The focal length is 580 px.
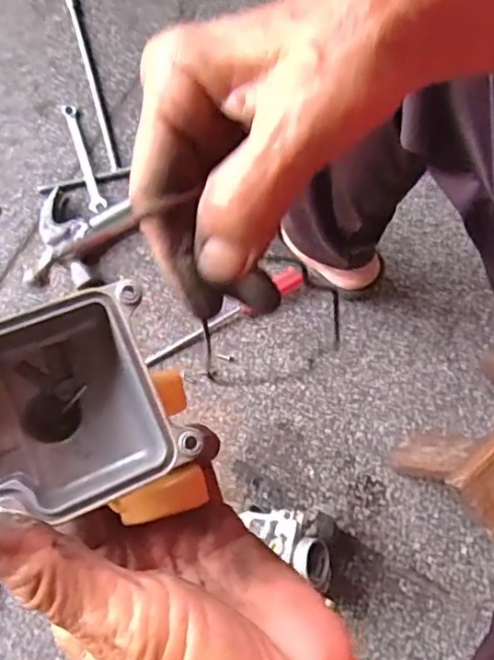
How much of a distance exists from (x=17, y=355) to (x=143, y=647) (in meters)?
0.096

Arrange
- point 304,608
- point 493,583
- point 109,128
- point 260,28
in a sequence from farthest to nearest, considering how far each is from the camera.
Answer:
point 109,128
point 493,583
point 304,608
point 260,28

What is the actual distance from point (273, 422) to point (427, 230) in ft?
0.991

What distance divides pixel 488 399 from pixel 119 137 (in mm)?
548

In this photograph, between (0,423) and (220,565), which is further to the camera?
(220,565)

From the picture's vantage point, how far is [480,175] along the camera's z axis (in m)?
0.353

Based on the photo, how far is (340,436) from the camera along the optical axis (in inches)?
26.62

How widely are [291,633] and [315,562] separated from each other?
40.2 cm

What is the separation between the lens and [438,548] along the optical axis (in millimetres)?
662

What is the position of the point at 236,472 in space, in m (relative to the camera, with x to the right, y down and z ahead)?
(-0.012, 0.157, 0.654)

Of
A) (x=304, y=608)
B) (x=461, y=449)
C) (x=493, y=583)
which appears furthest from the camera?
(x=493, y=583)

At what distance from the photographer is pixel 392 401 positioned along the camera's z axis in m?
0.689

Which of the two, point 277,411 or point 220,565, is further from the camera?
point 277,411

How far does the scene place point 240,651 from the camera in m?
0.169

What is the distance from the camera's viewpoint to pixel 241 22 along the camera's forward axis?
0.559ft

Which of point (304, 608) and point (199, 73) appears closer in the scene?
point (199, 73)

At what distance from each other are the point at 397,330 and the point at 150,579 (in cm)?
57.9

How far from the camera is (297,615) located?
196 millimetres

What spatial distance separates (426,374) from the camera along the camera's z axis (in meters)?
0.699

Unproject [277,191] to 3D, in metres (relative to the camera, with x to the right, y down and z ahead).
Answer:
(0.008, -0.038, 0.157)

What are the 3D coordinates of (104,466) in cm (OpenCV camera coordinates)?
(-4.8, 4.6, 19.7)

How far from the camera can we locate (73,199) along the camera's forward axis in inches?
27.68

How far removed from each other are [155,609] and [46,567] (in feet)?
0.106
